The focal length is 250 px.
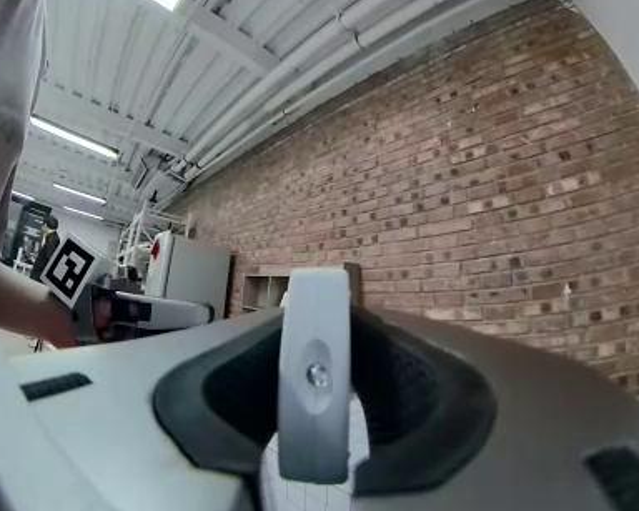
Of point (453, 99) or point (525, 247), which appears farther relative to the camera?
point (453, 99)

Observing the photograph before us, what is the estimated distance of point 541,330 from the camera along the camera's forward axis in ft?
2.35

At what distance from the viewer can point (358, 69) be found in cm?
127.5

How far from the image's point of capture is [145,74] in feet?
5.54

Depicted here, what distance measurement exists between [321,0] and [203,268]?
2134 millimetres

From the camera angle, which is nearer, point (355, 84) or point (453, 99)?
point (453, 99)

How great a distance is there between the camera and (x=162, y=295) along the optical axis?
170.2 centimetres

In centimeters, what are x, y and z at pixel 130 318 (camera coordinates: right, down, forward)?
(-19.2, 7.4, 23.3)

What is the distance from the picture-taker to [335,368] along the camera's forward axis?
3.13 inches

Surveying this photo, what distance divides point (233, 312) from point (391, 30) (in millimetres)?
2251

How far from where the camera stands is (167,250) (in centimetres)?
174.1

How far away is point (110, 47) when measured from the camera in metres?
1.33

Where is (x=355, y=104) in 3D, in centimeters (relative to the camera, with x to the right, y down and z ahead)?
(23.5, -97.4, 142.5)

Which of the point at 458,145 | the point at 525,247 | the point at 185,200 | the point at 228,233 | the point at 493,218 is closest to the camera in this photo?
the point at 525,247

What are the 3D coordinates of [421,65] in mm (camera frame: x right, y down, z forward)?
(593, -1044, 1092)

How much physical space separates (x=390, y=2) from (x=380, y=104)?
0.59m

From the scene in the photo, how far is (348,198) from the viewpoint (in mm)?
1378

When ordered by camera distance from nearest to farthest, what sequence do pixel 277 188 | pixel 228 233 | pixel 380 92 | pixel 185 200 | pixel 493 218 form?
pixel 493 218 < pixel 380 92 < pixel 277 188 < pixel 228 233 < pixel 185 200

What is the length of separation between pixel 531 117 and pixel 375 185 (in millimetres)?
803

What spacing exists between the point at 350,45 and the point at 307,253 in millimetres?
1277

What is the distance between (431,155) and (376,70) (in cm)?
80.0

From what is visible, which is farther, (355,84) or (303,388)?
(355,84)

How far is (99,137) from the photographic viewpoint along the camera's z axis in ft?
8.87
